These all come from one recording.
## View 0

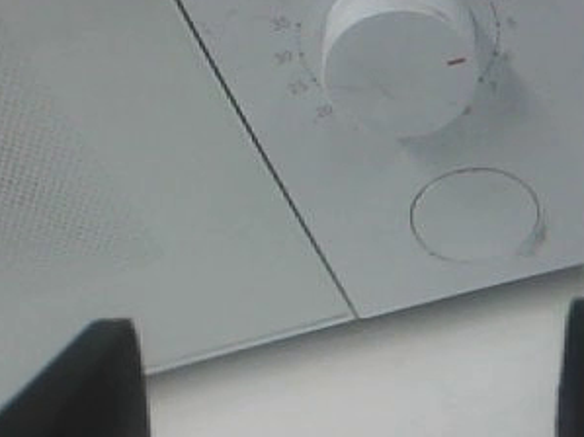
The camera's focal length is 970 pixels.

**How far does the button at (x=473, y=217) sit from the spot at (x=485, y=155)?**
2.1 cm

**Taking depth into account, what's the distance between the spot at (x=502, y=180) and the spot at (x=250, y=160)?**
6.7 cm

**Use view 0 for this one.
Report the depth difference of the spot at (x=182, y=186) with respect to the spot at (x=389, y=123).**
4.0 cm

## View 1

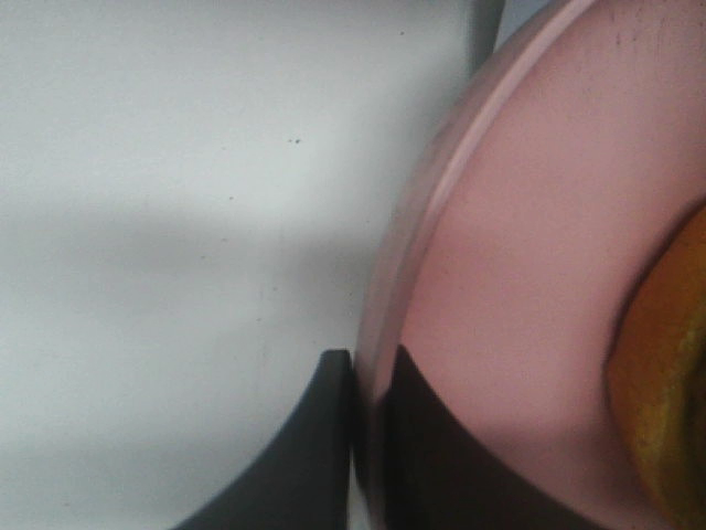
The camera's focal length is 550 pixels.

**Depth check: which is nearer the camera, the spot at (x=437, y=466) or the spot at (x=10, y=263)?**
the spot at (x=437, y=466)

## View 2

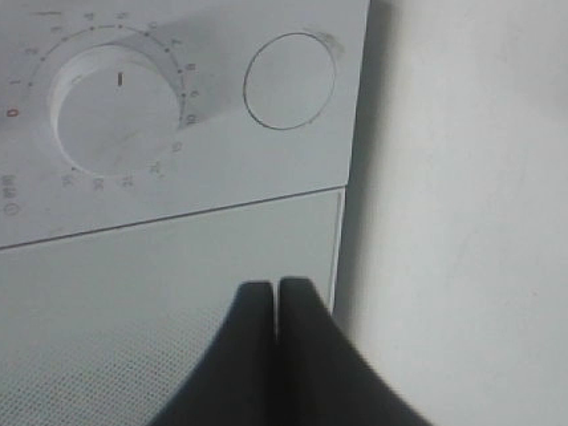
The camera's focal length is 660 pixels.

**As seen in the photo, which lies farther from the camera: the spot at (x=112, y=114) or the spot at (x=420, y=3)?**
the spot at (x=420, y=3)

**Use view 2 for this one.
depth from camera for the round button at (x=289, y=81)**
22.5 cm

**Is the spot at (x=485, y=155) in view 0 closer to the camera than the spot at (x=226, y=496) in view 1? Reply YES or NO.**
NO

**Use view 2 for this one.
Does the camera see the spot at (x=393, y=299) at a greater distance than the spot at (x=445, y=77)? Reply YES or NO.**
YES

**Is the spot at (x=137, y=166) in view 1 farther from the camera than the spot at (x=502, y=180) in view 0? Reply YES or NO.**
NO

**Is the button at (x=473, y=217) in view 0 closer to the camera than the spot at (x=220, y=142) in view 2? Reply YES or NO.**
NO

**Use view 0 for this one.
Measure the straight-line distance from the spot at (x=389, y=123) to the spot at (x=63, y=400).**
13.8 cm

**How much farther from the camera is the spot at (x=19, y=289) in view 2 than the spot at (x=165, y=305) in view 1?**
6.5 cm

